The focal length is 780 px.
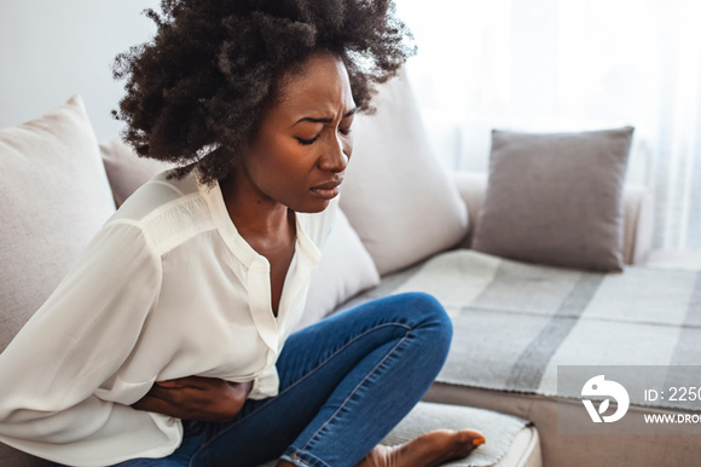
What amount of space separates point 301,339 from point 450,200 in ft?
3.35

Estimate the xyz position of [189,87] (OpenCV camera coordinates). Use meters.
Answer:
(-0.21, -0.19, 1.01)

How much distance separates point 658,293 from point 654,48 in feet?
3.22

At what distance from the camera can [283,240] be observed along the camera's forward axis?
48.1 inches

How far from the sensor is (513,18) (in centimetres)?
271

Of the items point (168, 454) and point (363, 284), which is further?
point (363, 284)

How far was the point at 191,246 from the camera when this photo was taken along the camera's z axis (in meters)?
1.03

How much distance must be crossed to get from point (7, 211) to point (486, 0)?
203 centimetres

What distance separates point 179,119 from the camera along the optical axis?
1.04m

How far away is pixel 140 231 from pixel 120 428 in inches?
11.8

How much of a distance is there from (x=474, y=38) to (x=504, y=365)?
157 cm

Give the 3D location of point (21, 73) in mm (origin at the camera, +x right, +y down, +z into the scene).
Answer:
(-723, -352, 1713)

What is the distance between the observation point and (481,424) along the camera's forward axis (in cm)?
143

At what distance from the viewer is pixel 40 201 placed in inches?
49.1

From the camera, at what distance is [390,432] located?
4.60 feet

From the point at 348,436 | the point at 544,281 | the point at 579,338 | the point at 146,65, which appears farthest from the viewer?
the point at 544,281

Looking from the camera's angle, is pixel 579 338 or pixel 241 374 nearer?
pixel 241 374

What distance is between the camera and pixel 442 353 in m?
1.35

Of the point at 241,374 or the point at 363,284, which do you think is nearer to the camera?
the point at 241,374

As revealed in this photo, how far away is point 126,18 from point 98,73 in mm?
171

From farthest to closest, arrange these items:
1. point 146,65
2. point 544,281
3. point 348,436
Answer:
1. point 544,281
2. point 348,436
3. point 146,65

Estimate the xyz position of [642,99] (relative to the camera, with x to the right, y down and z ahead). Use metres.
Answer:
(0.99, -0.45, 2.61)

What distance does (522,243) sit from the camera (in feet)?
7.26
